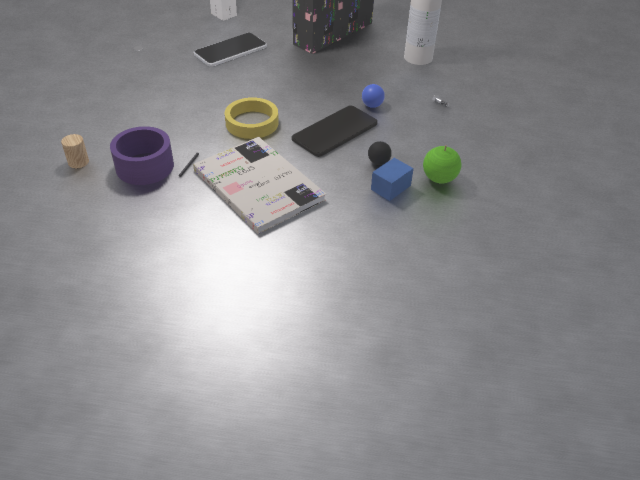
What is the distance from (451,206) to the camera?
1.026 metres

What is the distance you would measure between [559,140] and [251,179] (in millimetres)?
556

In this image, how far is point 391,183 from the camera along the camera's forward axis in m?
1.007

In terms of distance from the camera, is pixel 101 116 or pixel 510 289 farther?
pixel 101 116

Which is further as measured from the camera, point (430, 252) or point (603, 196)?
point (603, 196)

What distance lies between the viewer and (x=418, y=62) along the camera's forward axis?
1.338m

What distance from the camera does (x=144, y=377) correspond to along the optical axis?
0.789 meters

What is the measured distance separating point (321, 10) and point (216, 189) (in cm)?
50.7

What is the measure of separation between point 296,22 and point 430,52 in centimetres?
28.4

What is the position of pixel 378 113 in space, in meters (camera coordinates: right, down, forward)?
(0.109, -0.236, 1.210)

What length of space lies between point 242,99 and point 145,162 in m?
0.255

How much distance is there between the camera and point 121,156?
3.353 ft

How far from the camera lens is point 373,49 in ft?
4.542

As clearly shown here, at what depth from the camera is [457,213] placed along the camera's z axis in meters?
1.015

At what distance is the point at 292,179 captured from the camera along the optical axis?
1045 mm

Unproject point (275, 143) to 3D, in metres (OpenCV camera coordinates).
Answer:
(-0.078, -0.169, 1.136)

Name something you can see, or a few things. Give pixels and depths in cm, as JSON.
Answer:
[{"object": "ball", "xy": [373, 95], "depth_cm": 119.2}, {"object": "phone", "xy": [334, 130], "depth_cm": 115.4}]

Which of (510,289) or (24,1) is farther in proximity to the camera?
(24,1)
